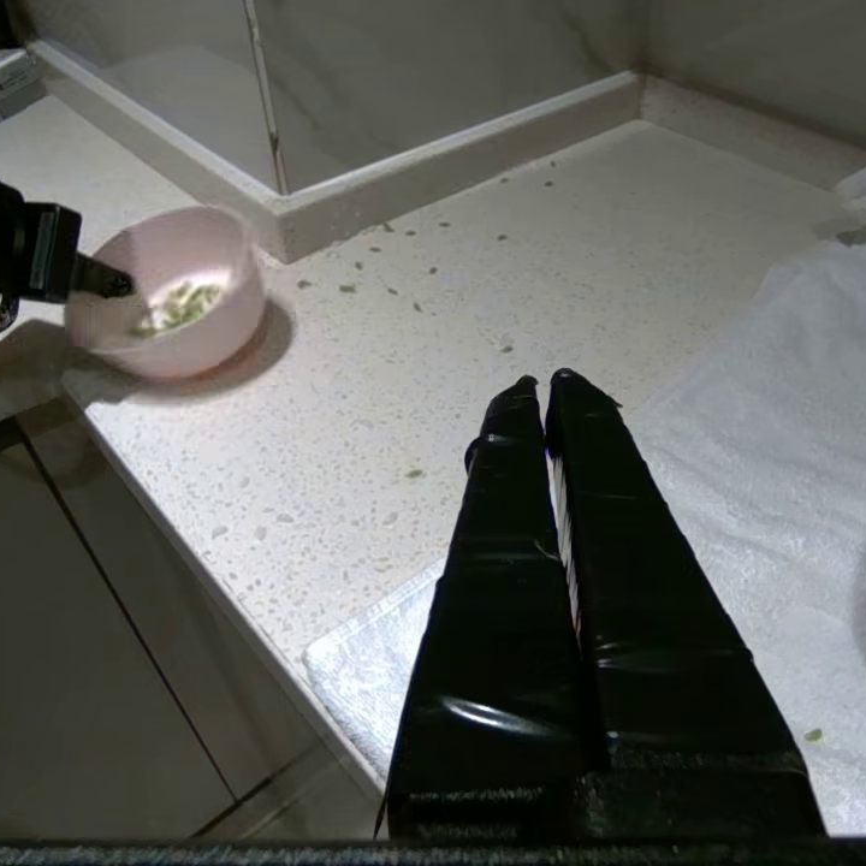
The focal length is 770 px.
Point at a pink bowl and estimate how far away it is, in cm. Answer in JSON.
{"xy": [181, 248], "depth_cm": 52.9}
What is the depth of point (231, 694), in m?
0.877
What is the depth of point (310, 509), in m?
0.409
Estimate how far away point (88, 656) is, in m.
0.696
